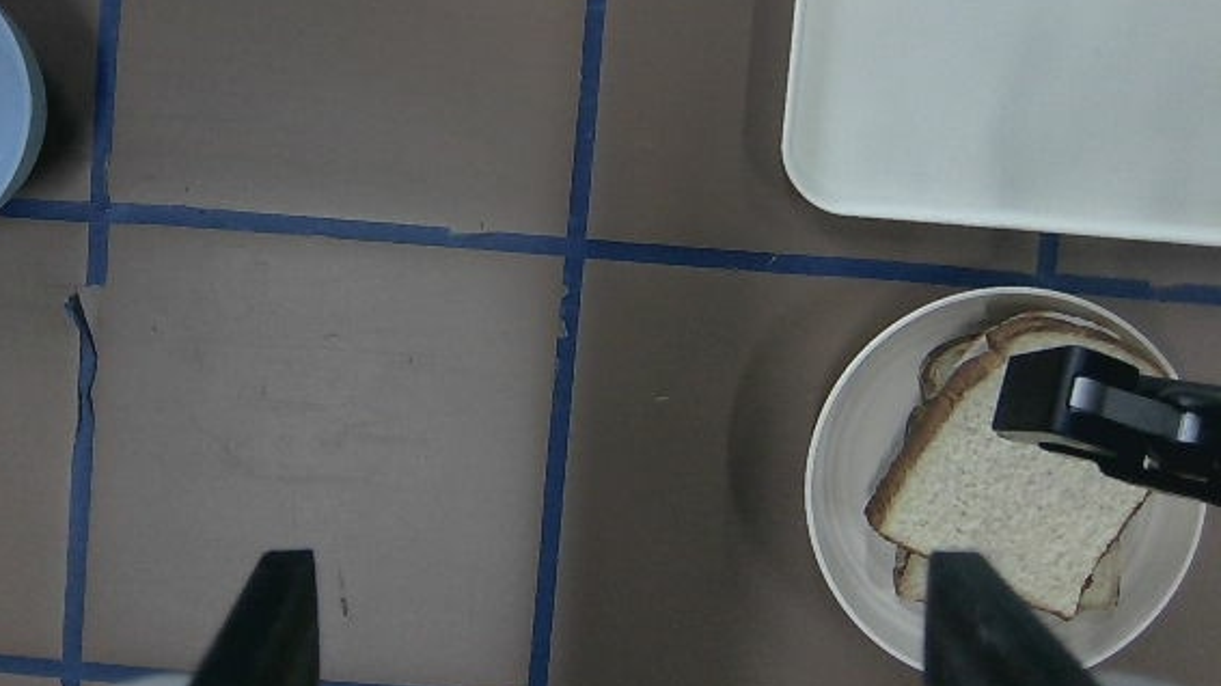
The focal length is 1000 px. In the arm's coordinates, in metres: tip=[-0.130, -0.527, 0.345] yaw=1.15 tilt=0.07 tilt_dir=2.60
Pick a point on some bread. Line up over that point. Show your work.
Bread: at (1045, 516)
Spot straight below the gripper: (556, 303)
Gap right in the image ≈ 0.230 m
Gap up in the image ≈ -0.100 m
Image right, in the arm's axes = (cos(yaw), sin(yaw)) = (cos(1.15), sin(1.15)) = (0.408, 0.913)
Image up, in the arm's axes = (-sin(yaw), cos(yaw)) = (-0.913, 0.408)
Move = gap right × image right + gap up × image up = 0.230 × (0.408, 0.913) + (-0.100) × (-0.913, 0.408) = (0.185, 0.169) m
New position = tip + move = (-0.130, -0.527) + (0.185, 0.169) = (0.055, -0.358) m
Length of the move = √(0.185² + 0.169²) = 0.251 m
Lined up before the move (within 0.02 m)? 0.251 ≥ 0.02, so no
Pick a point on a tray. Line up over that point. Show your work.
Tray: at (1008, 50)
Spot straight below the gripper: (556, 303)
Gap right in the image ≈ 0.227 m
Gap up in the image ≈ 0.126 m
Image right, in the arm's axes = (cos(yaw), sin(yaw)) = (cos(1.15), sin(1.15)) = (0.408, 0.913)
Image up, in the arm's axes = (-sin(yaw), cos(yaw)) = (-0.913, 0.408)
Move = gap right × image right + gap up × image up = 0.227 × (0.408, 0.913) + 0.126 × (-0.913, 0.408) = (-0.022, 0.259) m
New position = tip + move = (-0.130, -0.527) + (-0.022, 0.259) = (-0.152, -0.268) m
Length of the move = √((-0.022)² + 0.259²) = 0.260 m
Lined up before the move (within 0.02 m)? 0.260 ≥ 0.02, so no
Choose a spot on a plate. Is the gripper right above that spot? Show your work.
Plate: at (859, 430)
Spot straight below the gripper: (556, 303)
Gap right in the image ≈ 0.152 m
Gap up in the image ≈ -0.065 m
Image right, in the arm's axes = (cos(yaw), sin(yaw)) = (cos(1.15), sin(1.15)) = (0.408, 0.913)
Image up, in the arm's axes = (-sin(yaw), cos(yaw)) = (-0.913, 0.408)
Move = gap right × image right + gap up × image up = 0.152 × (0.408, 0.913) + (-0.065) × (-0.913, 0.408) = (0.121, 0.112) m
New position = tip + move = (-0.130, -0.527) + (0.121, 0.112) = (-0.009, -0.415) m
Length of the move = √(0.121² + 0.112²) = 0.165 m
Lined up (within 0.02 m)? 0.165 ≥ 0.02, so no
